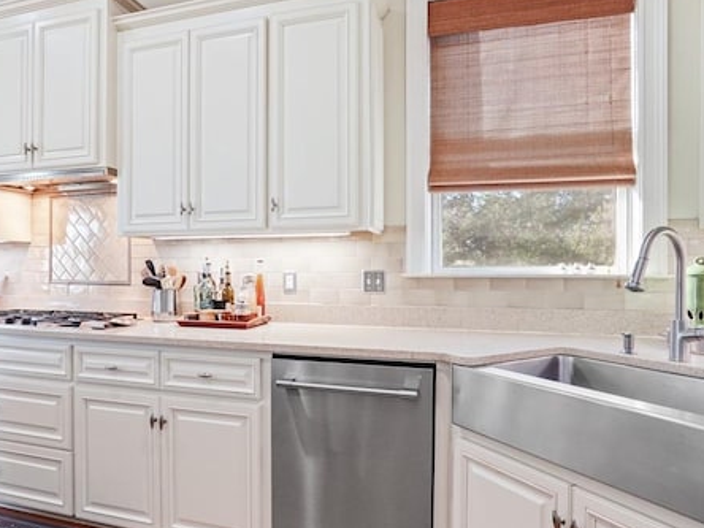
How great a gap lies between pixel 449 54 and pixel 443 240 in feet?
2.92

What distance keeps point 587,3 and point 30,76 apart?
2730 mm

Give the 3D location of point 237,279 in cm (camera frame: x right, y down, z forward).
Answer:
(-62, 8, 279)

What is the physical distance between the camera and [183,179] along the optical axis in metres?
2.50

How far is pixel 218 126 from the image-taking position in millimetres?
2456

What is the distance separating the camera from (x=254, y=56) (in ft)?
7.87

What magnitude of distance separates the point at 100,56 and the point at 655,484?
2776mm

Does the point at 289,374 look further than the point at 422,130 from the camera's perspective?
No

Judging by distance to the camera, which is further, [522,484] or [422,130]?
[422,130]

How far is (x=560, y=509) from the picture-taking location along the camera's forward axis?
4.89 feet

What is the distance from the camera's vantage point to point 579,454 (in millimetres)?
1418

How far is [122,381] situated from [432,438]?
1295mm

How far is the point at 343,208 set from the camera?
233cm

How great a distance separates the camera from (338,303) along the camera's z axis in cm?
267

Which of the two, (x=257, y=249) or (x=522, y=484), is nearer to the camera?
(x=522, y=484)

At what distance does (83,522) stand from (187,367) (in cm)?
94

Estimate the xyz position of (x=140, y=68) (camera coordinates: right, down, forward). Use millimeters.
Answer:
(-1068, -984, 2546)

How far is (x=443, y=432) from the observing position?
1892 mm

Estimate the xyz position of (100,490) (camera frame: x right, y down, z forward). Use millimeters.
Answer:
(-1094, 983, 2259)

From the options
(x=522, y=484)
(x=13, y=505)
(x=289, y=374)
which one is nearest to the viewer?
(x=522, y=484)

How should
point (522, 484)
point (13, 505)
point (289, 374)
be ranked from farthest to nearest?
point (13, 505) > point (289, 374) > point (522, 484)

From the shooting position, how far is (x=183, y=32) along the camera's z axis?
248 centimetres

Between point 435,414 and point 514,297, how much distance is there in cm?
84
